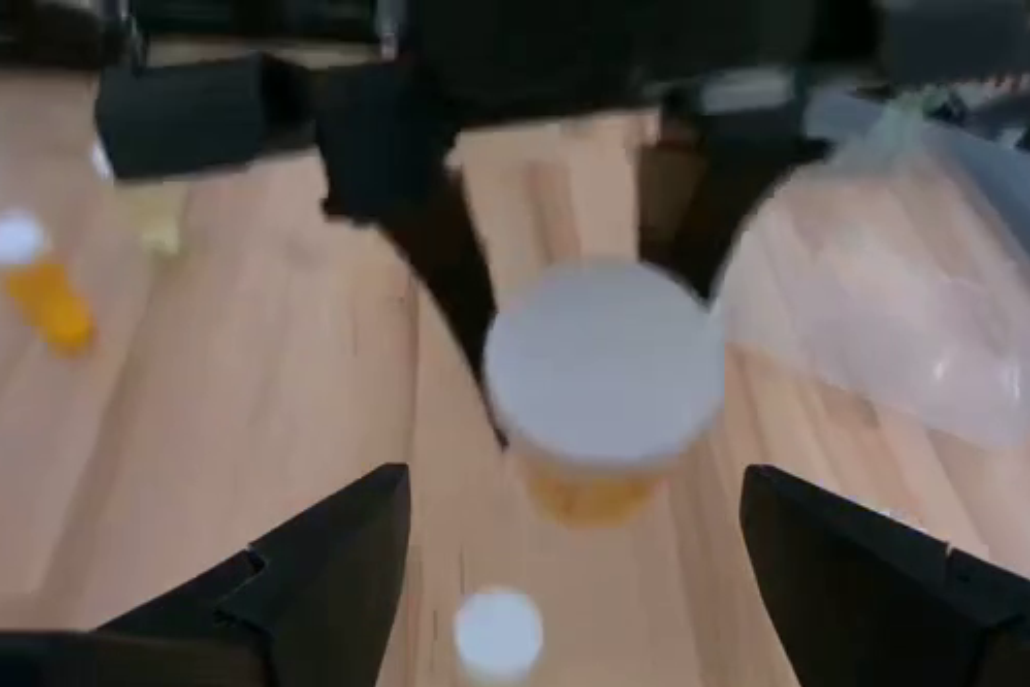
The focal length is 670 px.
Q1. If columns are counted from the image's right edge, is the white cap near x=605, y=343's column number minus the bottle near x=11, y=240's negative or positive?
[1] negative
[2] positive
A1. [1] negative

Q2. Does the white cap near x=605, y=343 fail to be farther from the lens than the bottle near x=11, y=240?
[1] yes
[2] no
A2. [1] yes

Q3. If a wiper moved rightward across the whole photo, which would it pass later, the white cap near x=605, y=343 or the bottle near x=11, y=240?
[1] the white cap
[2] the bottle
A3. [1] the white cap

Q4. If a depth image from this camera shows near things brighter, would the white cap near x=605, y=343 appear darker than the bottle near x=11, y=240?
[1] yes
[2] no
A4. [2] no

